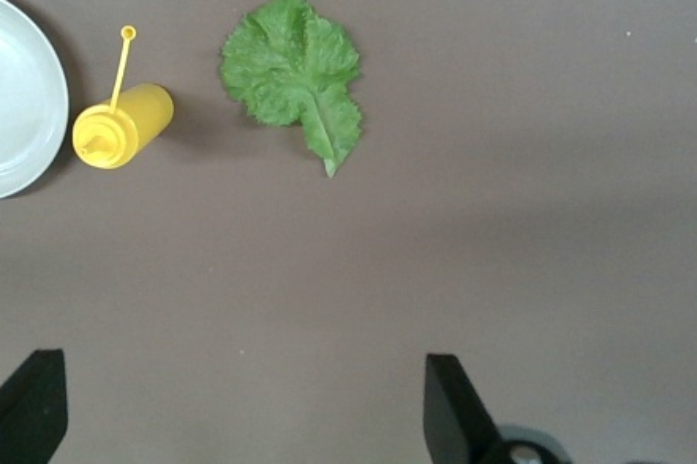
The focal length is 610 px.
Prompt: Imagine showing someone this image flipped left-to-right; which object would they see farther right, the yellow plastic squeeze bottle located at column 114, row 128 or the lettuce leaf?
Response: the yellow plastic squeeze bottle

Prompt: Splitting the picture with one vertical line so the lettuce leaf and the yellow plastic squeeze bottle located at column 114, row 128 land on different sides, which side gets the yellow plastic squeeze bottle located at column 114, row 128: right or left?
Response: left

